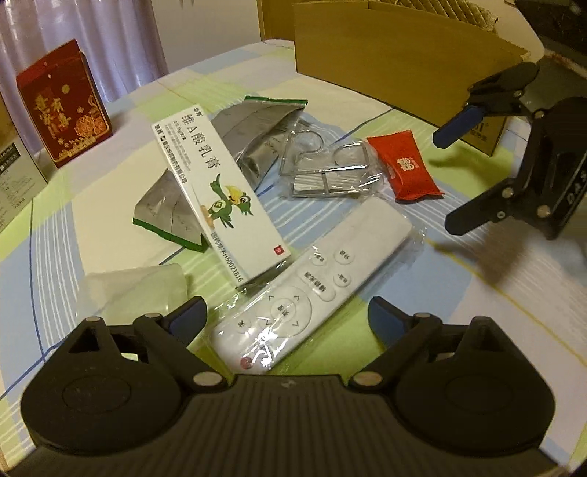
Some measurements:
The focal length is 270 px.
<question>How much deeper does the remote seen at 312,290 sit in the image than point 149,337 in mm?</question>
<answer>75 mm</answer>
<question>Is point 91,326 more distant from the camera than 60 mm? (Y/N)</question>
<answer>Y</answer>
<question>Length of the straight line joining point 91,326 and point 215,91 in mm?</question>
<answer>400 mm</answer>
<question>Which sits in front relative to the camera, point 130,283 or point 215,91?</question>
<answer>point 130,283</answer>
